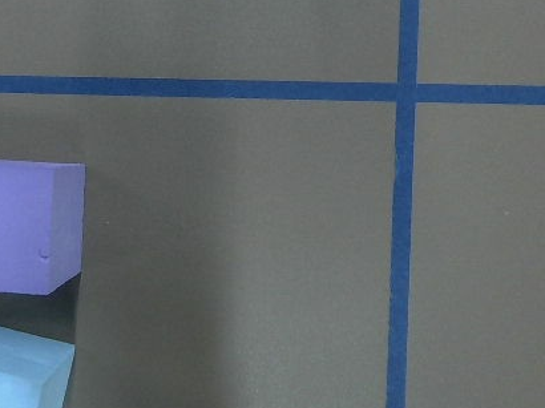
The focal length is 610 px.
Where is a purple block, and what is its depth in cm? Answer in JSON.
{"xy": [4, 218], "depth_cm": 28.7}
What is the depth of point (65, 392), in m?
0.344
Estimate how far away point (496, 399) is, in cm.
32.3
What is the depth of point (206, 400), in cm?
33.7
